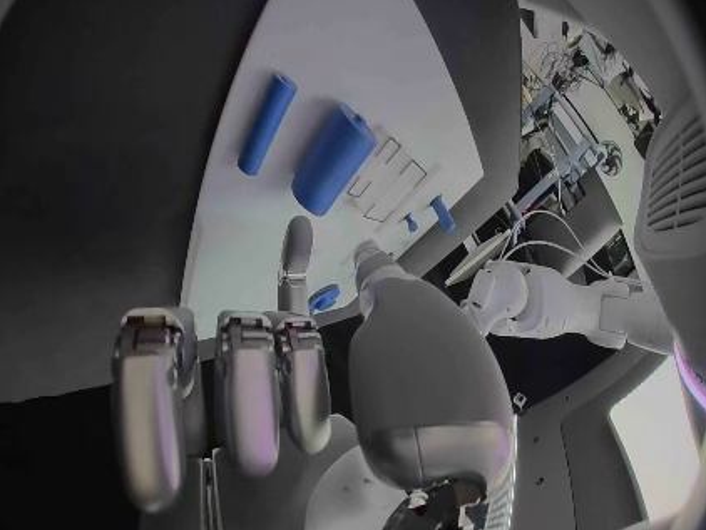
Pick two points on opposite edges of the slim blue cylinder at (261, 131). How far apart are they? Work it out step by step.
Physical size ≈ 4.8 cm
Endpoints: (244, 171), (287, 77)
Size in the image = √((287 - 244)² + (171 - 77)²) = 103 px
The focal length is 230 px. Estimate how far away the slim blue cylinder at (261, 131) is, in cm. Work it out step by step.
Distance = focal length × physical size / size in the image = 230 × 4.8 / 103 = 10.7 cm
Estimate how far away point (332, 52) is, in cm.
9.9
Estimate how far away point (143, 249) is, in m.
0.139
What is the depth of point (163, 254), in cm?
15.5
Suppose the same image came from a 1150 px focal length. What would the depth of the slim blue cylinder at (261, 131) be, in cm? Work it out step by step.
Distance = focal length × physical size / size in the image = 1150 × 4.8 / 103 = 53.6 cm
